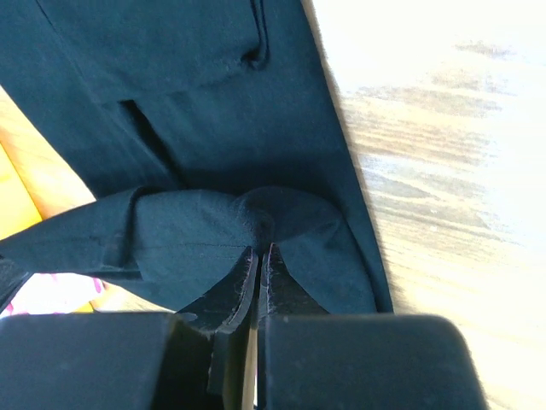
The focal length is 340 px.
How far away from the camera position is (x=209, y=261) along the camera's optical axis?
0.730 feet

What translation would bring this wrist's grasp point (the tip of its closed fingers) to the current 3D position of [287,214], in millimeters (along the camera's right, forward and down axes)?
(12, 30, -15)

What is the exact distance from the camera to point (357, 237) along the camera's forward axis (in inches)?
8.03

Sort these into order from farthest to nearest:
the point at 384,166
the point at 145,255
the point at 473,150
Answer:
1. the point at 145,255
2. the point at 384,166
3. the point at 473,150

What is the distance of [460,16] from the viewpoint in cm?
12.5

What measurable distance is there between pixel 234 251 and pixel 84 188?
224 mm

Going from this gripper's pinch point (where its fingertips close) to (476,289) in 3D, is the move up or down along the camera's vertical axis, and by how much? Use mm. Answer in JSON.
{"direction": "down", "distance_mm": 27}

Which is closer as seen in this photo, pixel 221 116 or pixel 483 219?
pixel 483 219

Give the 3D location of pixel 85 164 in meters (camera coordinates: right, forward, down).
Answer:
(-0.162, 0.287, -0.037)

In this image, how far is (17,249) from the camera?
0.825 ft

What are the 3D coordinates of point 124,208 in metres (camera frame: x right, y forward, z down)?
(-0.103, 0.229, 0.001)

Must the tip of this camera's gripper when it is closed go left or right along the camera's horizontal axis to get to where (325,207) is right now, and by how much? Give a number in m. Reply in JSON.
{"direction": "right", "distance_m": 0.034}

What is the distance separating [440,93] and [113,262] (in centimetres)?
22.1

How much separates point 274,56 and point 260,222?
0.080 metres

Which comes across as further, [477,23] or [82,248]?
[82,248]

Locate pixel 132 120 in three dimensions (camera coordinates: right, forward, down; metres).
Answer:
(-0.096, 0.227, -0.059)

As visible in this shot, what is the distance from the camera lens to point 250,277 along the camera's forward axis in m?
0.103

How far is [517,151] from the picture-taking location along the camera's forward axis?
0.140 metres

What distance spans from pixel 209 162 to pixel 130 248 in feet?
0.278

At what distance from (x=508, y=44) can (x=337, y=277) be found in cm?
15.2

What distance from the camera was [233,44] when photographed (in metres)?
0.163

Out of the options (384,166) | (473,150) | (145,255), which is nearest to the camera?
(473,150)

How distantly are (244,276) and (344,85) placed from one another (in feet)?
0.353

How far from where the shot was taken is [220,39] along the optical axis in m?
0.165

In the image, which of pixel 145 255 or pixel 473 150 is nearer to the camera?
pixel 473 150

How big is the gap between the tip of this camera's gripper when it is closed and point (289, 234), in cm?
3.1

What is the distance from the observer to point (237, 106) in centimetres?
18.7
